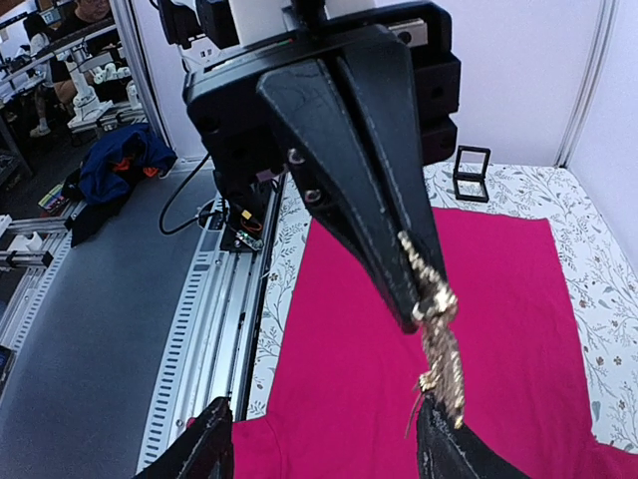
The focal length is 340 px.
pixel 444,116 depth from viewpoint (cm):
12.9
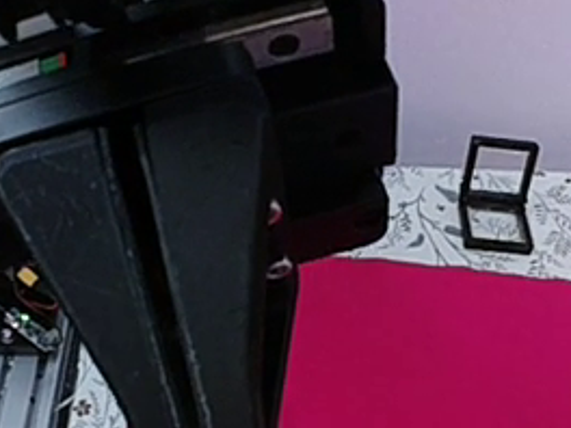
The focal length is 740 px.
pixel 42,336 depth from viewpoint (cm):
57.7
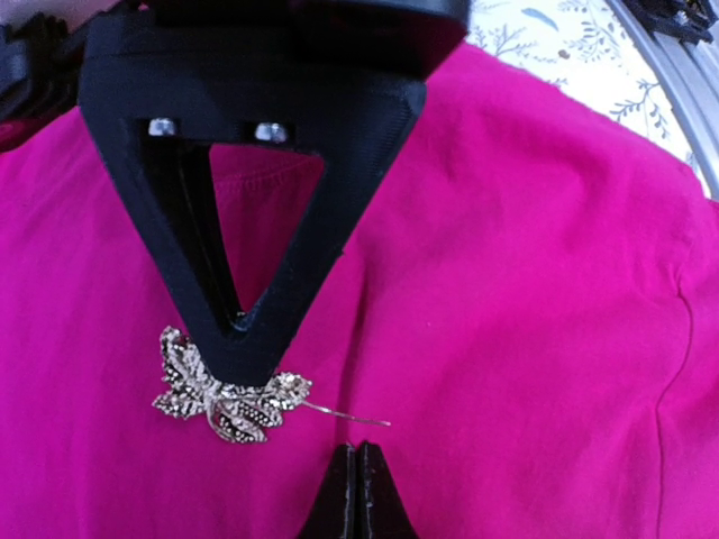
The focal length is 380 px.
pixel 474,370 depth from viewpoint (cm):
10.1
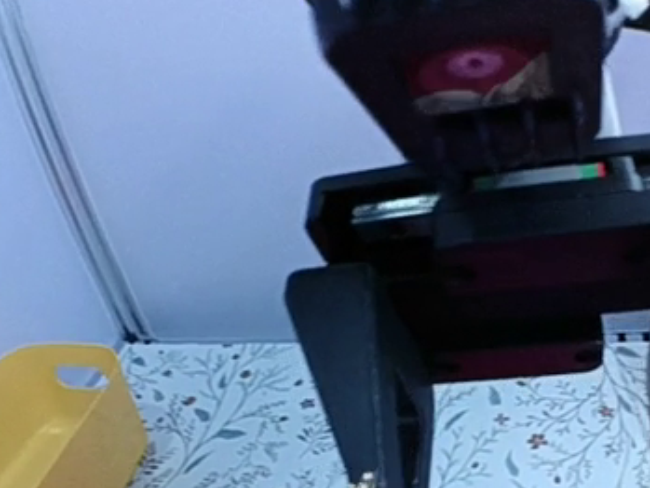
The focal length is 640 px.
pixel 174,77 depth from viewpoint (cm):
70.7
